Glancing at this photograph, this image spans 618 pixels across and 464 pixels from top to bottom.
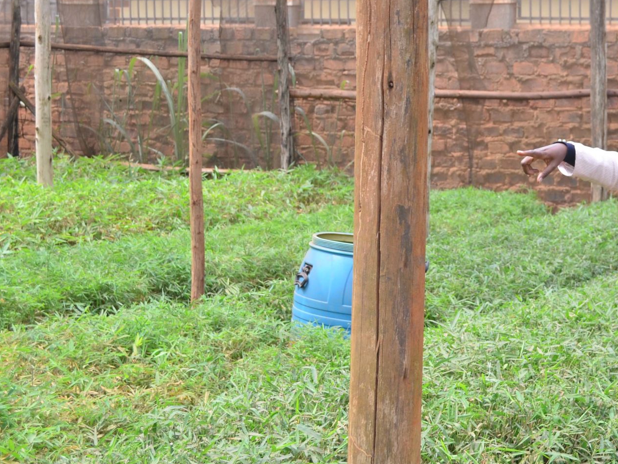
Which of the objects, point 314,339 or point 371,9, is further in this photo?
point 314,339

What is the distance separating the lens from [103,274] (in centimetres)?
566

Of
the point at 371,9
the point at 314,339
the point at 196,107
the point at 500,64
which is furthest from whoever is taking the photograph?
the point at 500,64

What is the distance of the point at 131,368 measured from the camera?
4040mm

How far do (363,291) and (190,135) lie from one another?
11.3ft

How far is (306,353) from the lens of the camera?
4.12 m

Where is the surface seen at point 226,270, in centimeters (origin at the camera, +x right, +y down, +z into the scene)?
(-49, 23, 592)

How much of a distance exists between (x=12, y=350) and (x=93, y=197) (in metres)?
3.90

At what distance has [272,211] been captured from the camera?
28.3ft

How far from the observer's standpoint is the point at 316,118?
11210mm

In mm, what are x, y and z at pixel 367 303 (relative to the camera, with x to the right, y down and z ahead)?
(132, 160, 2199)

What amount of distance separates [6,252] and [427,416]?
162 inches

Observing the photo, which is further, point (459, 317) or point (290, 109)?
point (290, 109)

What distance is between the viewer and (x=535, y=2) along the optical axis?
11.0 meters

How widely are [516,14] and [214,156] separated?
381 cm

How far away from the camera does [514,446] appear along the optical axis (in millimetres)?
2973

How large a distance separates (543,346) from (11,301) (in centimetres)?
282

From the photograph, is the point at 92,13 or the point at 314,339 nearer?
the point at 314,339

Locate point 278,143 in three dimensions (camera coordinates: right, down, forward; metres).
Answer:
(-0.34, -1.00, 11.28)

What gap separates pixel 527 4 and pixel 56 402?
8712 mm

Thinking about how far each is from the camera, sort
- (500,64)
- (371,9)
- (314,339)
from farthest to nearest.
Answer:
1. (500,64)
2. (314,339)
3. (371,9)

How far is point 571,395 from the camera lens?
3.23 m

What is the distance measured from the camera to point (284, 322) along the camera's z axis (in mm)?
4994
